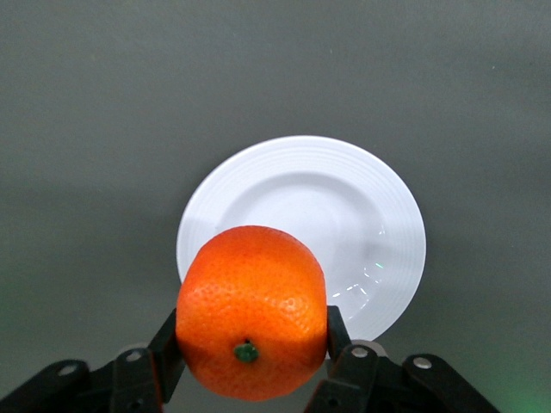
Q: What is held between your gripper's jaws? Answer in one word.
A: Orange
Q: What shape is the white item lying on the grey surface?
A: It is round.
Q: How far into the scene is the plate seen at x=362, y=215, counting from the camera? Answer in centimetres.
A: 30.1
Q: Camera-to-point x=462, y=327 range? Answer in centimetres.
A: 36.0
Q: how far away is point x=256, y=229 from point x=406, y=330
Answer in centimetres.
A: 28.3
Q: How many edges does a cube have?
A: Twelve edges
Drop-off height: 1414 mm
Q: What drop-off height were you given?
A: 1414 mm
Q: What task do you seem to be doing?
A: I seem to be moving a piece of fruit to or from a plate.
